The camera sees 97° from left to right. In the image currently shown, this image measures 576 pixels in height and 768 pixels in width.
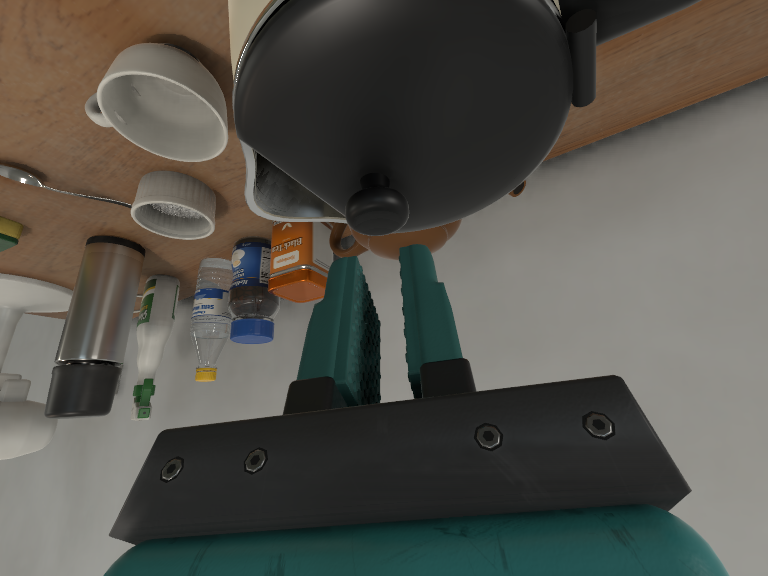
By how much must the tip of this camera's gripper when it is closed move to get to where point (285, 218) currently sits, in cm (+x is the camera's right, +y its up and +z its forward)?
(-5.2, 3.6, 4.0)

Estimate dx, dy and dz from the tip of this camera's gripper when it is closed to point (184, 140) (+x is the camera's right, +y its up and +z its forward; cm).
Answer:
(-18.6, 13.7, 18.1)

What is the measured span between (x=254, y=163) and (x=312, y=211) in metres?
0.04

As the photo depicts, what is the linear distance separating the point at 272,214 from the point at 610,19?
14.7cm

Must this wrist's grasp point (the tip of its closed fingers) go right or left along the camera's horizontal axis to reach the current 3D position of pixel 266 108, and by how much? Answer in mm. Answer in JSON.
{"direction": "left", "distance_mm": 37}

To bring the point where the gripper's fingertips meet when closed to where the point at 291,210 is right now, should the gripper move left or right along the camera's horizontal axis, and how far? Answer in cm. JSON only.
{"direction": "left", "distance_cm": 4.9}

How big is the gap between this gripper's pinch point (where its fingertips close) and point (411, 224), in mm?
50

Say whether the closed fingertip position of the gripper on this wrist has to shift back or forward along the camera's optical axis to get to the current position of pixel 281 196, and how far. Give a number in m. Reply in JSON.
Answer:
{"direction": "forward", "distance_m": 0.039}

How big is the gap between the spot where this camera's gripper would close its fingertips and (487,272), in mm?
350

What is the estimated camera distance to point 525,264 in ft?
1.41

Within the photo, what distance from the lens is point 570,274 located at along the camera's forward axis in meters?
0.40

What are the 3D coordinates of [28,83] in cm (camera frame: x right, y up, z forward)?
(-31.0, 17.8, 29.5)

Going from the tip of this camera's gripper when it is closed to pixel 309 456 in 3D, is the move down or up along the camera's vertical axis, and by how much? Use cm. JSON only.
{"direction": "down", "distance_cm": 3.1}

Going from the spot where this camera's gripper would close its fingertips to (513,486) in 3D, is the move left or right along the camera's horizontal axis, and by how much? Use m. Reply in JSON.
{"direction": "right", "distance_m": 0.018}

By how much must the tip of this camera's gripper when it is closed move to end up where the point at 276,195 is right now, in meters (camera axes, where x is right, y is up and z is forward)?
(-0.056, 0.047, 0.038)

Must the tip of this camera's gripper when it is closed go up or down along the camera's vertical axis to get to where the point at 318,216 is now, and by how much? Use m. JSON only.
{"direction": "up", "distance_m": 0.037}

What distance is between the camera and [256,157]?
140mm

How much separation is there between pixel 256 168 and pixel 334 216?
0.05 metres

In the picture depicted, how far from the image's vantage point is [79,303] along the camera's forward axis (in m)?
0.48

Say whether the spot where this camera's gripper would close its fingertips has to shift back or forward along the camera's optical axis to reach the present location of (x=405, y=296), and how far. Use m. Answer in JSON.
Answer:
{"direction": "back", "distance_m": 0.033}
